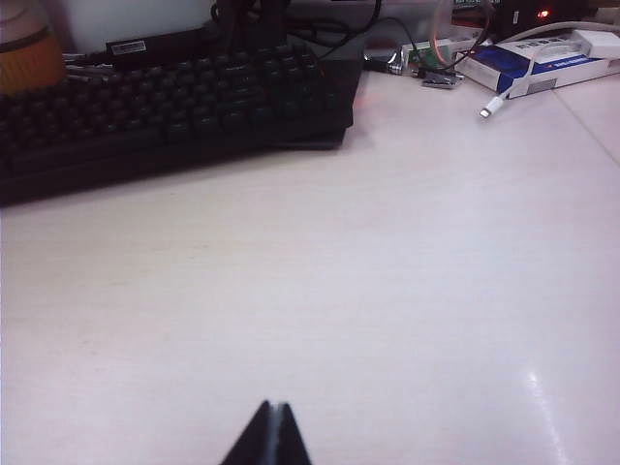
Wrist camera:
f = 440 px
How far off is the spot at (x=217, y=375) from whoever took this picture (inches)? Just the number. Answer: 9
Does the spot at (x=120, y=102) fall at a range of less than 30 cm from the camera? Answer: Nope
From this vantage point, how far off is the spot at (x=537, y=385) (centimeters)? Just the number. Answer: 22
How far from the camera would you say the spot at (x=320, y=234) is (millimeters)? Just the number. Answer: 313
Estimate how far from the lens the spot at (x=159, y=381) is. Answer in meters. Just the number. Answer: 0.23
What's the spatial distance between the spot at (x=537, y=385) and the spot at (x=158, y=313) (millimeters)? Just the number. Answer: 211
